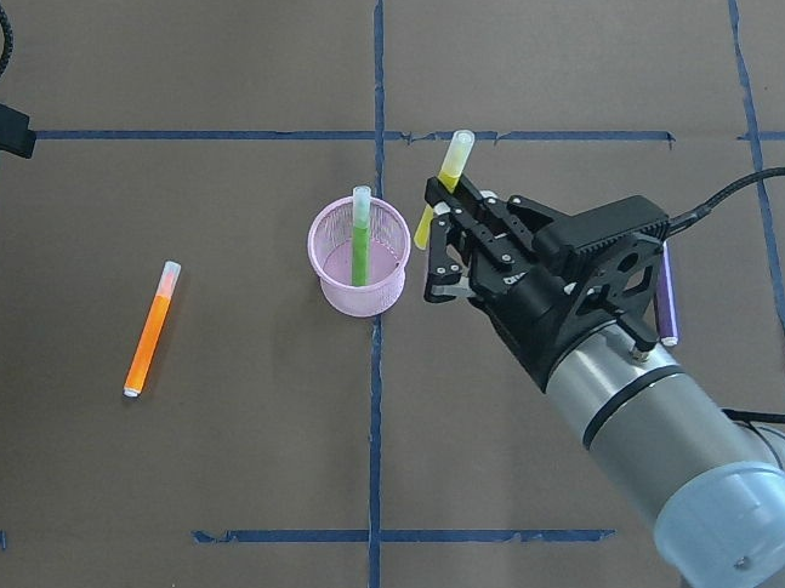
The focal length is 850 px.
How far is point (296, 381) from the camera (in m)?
0.81
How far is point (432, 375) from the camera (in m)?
0.81
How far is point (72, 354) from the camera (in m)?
0.81
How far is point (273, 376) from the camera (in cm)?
80.7
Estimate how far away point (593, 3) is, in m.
0.96
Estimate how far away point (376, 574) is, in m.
0.75
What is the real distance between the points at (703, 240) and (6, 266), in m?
0.70
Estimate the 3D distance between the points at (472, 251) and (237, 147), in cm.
39.0
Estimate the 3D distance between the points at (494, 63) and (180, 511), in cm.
55.9
